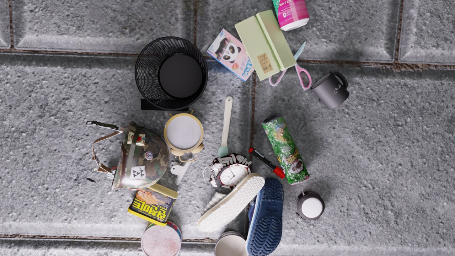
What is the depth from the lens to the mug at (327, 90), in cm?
101.1
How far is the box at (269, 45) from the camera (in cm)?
97.9
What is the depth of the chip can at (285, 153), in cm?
102.9
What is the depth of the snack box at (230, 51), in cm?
100.7
